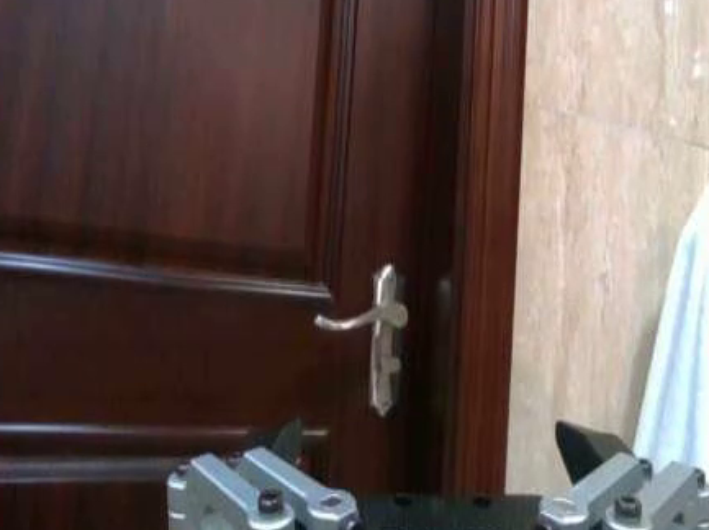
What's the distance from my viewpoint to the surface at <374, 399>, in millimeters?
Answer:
About 685 millimeters.
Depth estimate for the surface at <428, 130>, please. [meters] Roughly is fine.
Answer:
About 0.71 meters.
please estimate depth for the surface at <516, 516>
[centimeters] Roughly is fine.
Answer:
About 14 centimeters.
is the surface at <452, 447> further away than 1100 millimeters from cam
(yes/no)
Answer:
No.
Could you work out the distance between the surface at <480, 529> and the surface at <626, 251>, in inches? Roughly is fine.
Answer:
About 25 inches.
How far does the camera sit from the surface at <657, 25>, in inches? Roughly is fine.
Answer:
About 28 inches.
